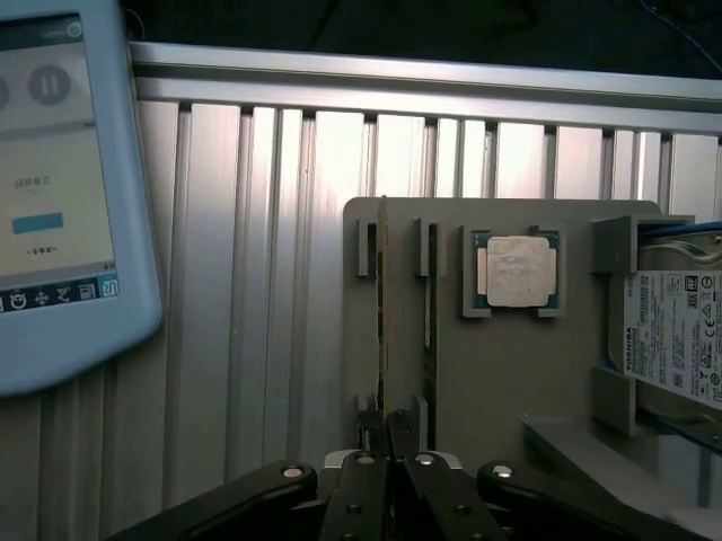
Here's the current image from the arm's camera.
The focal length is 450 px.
Width across the square silver processor chip @ (x=514, y=265), please. Use metres.
Answer:
0.048
What's the depth to the square silver processor chip @ (x=514, y=265)? Use metres.
Answer:
0.269
